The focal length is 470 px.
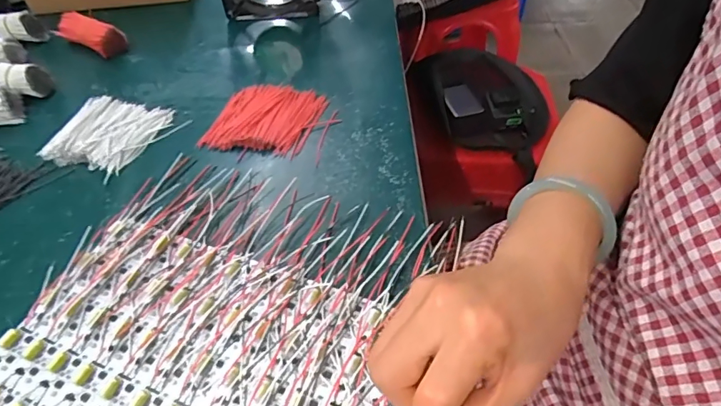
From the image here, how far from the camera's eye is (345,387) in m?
0.285

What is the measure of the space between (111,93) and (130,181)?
14.8 centimetres

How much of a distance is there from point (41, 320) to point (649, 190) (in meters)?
0.393

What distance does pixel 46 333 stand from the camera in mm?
318

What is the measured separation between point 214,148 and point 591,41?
2.140 m

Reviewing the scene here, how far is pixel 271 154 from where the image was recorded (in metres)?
0.437

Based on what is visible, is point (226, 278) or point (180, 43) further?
point (180, 43)

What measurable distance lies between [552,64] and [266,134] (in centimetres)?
192.2

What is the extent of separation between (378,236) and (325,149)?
4.68 inches

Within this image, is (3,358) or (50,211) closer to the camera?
(3,358)

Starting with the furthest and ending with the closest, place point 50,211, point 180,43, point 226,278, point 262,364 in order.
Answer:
point 180,43, point 50,211, point 226,278, point 262,364

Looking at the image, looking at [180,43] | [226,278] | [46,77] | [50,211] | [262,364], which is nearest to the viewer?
[262,364]

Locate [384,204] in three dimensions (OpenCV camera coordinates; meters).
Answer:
(0.020, 0.001, 0.389)

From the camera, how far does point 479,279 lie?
249 mm

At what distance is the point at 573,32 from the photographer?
2.154 meters

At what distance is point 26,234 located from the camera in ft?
1.246

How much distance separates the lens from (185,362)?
0.984 feet

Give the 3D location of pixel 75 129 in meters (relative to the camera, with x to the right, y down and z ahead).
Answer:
(-0.274, -0.070, 0.446)

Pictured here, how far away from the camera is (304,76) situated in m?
0.517

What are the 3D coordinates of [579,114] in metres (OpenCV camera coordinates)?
(0.175, -0.071, 0.379)

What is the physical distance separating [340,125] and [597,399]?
0.311m

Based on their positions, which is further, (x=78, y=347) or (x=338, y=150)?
(x=338, y=150)

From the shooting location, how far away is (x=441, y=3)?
113.4cm
